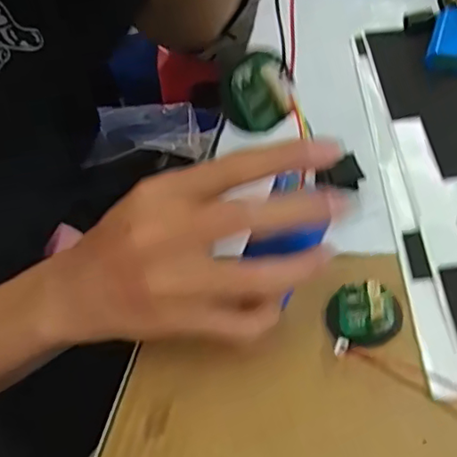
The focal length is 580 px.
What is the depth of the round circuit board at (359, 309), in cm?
29.5
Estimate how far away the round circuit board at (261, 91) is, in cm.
25.6
